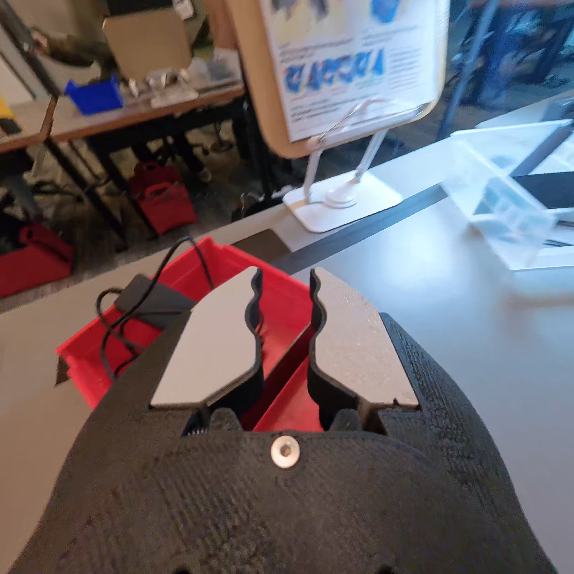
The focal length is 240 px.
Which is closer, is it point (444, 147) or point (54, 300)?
point (54, 300)

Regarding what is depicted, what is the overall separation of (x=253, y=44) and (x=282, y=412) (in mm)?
453

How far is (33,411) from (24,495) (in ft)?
0.315

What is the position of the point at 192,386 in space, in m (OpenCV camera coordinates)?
(-0.026, 0.027, 0.066)

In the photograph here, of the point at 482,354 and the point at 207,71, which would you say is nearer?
the point at 482,354

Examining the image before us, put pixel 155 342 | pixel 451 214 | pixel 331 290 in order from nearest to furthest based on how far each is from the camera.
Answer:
pixel 155 342, pixel 331 290, pixel 451 214

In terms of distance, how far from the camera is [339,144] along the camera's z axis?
389mm

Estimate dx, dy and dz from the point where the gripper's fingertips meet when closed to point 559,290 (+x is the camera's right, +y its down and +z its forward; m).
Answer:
(0.399, 0.015, 0.209)

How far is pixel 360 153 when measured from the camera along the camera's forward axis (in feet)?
7.111

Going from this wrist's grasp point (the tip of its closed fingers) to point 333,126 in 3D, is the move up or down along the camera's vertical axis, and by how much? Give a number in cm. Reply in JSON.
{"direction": "up", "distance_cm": 23.1}

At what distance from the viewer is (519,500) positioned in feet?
0.733

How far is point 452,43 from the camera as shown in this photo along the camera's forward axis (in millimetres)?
3839

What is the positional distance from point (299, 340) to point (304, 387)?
0.250 feet

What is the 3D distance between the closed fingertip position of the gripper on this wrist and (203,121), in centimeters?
154.8

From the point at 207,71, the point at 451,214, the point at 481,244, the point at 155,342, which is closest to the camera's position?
the point at 155,342

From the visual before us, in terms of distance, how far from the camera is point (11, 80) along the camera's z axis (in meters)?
1.718

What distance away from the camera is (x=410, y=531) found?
40 mm

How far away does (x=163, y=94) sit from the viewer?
49.85 inches

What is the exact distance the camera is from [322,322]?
93mm

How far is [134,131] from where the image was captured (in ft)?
4.026

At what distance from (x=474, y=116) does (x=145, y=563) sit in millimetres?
3576

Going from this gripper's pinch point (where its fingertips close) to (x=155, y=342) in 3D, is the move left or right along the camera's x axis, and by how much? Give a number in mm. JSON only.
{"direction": "left", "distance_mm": 44}

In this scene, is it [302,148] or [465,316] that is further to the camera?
[302,148]

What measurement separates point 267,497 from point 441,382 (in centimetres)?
5.5

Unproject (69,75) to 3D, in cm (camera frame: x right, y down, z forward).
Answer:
(-257.0, -250.3, 284.6)

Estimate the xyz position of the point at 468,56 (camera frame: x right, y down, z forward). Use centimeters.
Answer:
(44.9, -57.2, 59.6)

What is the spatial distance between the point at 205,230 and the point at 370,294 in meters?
1.541
